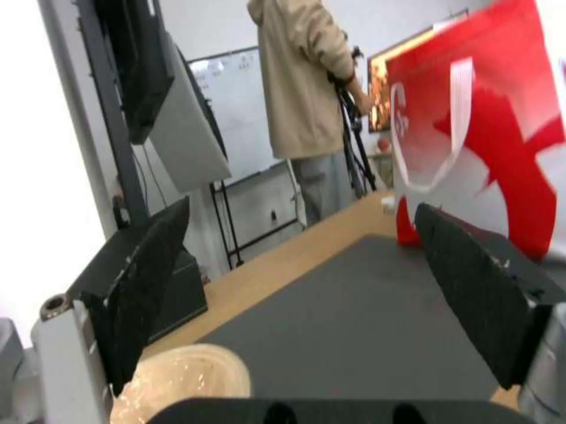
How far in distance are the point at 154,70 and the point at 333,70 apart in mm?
883

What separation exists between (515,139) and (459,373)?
259 millimetres

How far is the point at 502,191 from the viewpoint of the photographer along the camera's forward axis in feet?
1.40

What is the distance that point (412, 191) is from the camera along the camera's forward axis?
54.0 centimetres

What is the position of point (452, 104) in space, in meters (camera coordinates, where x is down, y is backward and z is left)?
(-0.118, -0.413, -0.246)

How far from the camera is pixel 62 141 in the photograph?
667 millimetres

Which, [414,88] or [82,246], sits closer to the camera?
[414,88]

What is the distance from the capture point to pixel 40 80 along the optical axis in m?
0.64

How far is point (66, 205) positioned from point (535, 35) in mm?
911

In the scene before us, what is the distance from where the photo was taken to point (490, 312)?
3.40 inches

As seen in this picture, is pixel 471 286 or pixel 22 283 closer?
pixel 471 286

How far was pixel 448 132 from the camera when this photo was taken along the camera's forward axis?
17.12 inches

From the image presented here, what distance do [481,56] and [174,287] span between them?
628mm

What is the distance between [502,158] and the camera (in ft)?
1.36

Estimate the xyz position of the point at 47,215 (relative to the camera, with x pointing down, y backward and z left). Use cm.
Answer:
(0.5, -65.7, 54.2)

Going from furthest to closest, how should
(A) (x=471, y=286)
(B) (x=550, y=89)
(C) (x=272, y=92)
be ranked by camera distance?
(C) (x=272, y=92)
(B) (x=550, y=89)
(A) (x=471, y=286)

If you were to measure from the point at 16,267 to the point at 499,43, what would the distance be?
0.95 m

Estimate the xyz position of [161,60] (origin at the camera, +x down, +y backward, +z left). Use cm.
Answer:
(-26.9, -67.5, 28.5)

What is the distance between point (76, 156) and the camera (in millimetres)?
676

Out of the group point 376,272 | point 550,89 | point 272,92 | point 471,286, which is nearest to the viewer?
point 471,286

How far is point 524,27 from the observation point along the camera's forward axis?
1.248ft

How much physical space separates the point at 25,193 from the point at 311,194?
125.5cm

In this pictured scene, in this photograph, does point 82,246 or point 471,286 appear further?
point 82,246
